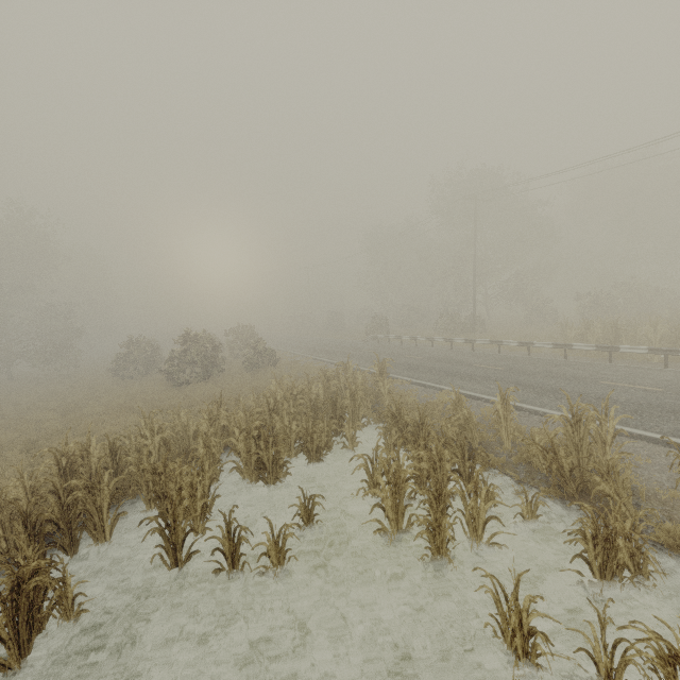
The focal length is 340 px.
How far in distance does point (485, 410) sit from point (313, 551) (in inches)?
299

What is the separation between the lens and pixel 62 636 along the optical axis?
17.7ft

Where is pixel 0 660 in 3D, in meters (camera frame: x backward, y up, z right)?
(-4.57, -4.31, -4.56)

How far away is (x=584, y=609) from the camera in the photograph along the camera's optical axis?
5.16 m

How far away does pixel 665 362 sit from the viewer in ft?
46.0

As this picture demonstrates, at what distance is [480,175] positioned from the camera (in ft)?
110

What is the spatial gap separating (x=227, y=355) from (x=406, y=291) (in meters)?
30.3

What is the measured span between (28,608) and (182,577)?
2153 mm

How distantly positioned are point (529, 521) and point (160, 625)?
666cm

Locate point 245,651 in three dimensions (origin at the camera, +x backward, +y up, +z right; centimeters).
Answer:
(-504, -463, -139)

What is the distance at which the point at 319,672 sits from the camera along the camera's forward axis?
4.71m

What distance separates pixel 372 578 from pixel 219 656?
8.74ft

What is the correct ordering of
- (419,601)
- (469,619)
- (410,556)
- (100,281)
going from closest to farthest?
1. (469,619)
2. (419,601)
3. (410,556)
4. (100,281)

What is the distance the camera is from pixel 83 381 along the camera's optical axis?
90.1ft

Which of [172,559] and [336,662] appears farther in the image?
[172,559]

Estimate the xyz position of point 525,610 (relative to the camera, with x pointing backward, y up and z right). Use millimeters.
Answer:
(-3998, -3180, 2180)

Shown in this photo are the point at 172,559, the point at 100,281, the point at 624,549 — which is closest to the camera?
the point at 624,549

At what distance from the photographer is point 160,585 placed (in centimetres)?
627

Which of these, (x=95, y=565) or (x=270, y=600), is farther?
(x=95, y=565)

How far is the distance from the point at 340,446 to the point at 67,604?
7.45 metres

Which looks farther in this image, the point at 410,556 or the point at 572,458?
the point at 410,556
